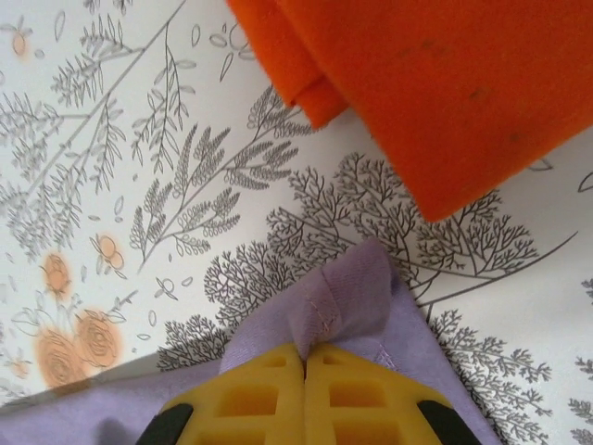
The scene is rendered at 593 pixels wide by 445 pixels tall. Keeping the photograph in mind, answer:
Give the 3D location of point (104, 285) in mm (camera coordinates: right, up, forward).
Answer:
(-90, -29, 165)

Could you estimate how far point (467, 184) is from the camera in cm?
7.8

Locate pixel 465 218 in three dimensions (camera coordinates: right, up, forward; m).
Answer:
(0.044, 0.001, 0.096)

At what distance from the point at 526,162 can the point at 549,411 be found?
70 mm

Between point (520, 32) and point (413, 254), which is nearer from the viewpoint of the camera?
point (520, 32)

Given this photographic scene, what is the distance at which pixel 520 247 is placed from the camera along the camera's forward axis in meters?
0.09

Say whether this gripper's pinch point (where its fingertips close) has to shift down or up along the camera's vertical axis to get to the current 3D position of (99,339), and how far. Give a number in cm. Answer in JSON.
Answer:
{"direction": "down", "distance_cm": 2.2}

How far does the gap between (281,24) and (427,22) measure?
1.39 inches

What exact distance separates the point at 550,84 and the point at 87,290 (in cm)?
19.1

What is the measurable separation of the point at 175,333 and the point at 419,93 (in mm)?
131

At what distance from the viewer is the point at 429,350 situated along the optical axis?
105 mm

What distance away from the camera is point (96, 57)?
5.52 inches

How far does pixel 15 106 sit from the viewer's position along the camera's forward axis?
0.17 metres

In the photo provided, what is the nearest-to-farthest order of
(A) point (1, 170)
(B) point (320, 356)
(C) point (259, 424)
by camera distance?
(C) point (259, 424) < (B) point (320, 356) < (A) point (1, 170)

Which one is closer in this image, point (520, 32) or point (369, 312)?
point (520, 32)

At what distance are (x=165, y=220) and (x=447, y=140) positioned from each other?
0.354ft

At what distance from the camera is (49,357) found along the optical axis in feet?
0.65

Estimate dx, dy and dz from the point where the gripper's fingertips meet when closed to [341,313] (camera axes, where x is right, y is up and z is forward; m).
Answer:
(0.010, 0.011, 0.004)

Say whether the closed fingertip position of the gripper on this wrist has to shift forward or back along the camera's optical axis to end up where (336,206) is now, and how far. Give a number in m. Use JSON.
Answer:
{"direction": "forward", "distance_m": 0.018}

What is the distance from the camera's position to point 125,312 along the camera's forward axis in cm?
16.3

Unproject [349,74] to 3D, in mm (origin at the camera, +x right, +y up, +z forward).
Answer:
(11, 33, 80)

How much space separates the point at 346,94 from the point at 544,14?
0.04 m

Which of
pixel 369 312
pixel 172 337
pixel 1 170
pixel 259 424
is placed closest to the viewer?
pixel 259 424

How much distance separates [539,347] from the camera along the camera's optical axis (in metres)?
0.10

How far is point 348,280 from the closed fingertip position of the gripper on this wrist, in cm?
2.4

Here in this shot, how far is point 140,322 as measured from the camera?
160 millimetres
